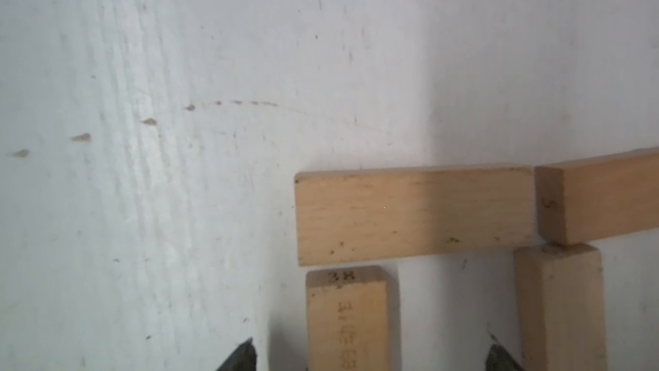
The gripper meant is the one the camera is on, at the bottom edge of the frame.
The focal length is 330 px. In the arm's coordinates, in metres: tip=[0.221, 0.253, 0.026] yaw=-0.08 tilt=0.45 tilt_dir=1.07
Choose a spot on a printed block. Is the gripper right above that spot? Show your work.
Printed block: at (347, 369)
Spot straight below the gripper: (361, 354)
Offset right in the image ≈ -0.005 m
Offset up in the image ≈ -0.004 m
Image right, in the arm's axes = (cos(yaw), sin(yaw)) = (cos(-0.08), sin(-0.08)) = (0.997, -0.080)
Image up, in the arm's axes = (-sin(yaw), cos(yaw)) = (0.080, 0.997)
Move = offset right · image right + offset up · image up = -0.005 · (0.997, -0.080) + (-0.004) · (0.080, 0.997) = (-0.005, -0.004) m
Goal = tip + move = (0.221, 0.253) + (-0.005, -0.004) = (0.216, 0.249) m
Distance to move = √((-0.005)² + (-0.004)²) = 0.006 m
Lined up (within 0.02 m)? 0.006 < 0.02, so yes
